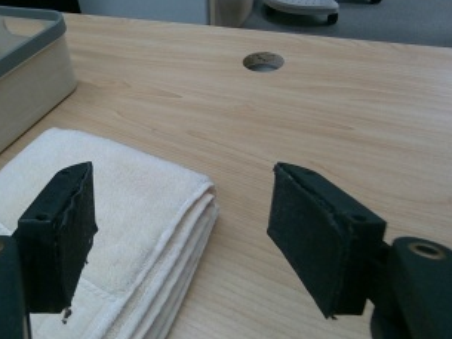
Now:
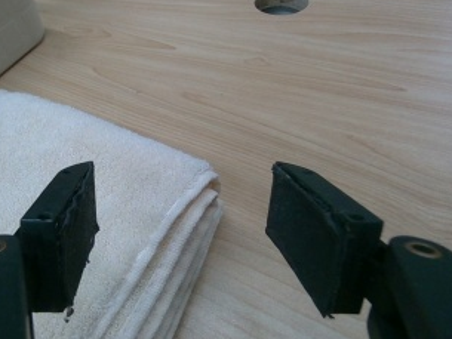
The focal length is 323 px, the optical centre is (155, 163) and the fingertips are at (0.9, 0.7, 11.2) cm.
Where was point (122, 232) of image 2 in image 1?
[141, 227]
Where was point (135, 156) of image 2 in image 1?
[157, 172]
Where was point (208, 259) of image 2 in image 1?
[205, 254]
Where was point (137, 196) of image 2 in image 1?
[158, 198]
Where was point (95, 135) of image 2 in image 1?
[130, 158]
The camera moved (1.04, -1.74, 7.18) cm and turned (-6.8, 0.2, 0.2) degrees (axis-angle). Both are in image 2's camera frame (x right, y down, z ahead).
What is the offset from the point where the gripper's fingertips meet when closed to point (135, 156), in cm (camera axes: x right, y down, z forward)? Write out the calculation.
Same point in image 1: (157, 172)
Lens distortion: small
Corrected for the turn = (157, 172) rotated by (6.8, -0.2, -0.2) degrees = (156, 134)
Shift in y = 134 - 156 = -22 px
Pixels from centre = 134 - 163 = -29 px
Depth = (focal length * move down - pixels from centre * move ahead) / shift = (323 * (-1.74) - (-29) * 7.18) / (-22) = (-562.02 - (-208.22)) / (-22) = -353.8 / (-22) = 16.1 cm
Right of the camera = (x - centre x) * depth / focal length = (135 - 155) * 16.1 / 323 = -1.0 cm
Down from the camera = (y - centre y) * depth / focal length = (156 - 163) * 16.1 / 323 = -0.3 cm
Offset = (right, down, depth) - fingertips = (-1.0, -0.3, 16.1) - (0.9, 0.7, 11.2) = (-1.9, -1.0, 4.9) cm
If I closed now, would that point be between the fingertips? no
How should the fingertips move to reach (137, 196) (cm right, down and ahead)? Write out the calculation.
Same point in image 1: (158, 198)
Lens distortion: small
Corrected for the turn = (158, 198) rotated by (6.8, -0.2, -0.2) degrees = (157, 160)
Shift in y = 160 - 196 = -36 px
Pixels from centre = 160 - 163 = -3 px
Depth = (focal length * move down - pixels from centre * move ahead) / shift = (323 * (-1.74) - (-3) * 7.18) / (-36) = (-562.02 - (-21.54)) / (-36) = -540.48 / (-36) = 15.0 cm
Right of the camera = (x - centre x) * depth / focal length = (137 - 155) * 15.0 / 323 = -0.8 cm
Down from the camera = (y - centre y) * depth / focal length = (196 - 163) * 15.0 / 323 = 1.5 cm
Offset = (right, down, depth) - fingertips = (-0.8, 1.5, 15.0) - (0.9, 0.7, 11.2) = (-1.7, 0.8, 3.8) cm
If I closed now, would that point be between the fingertips? no
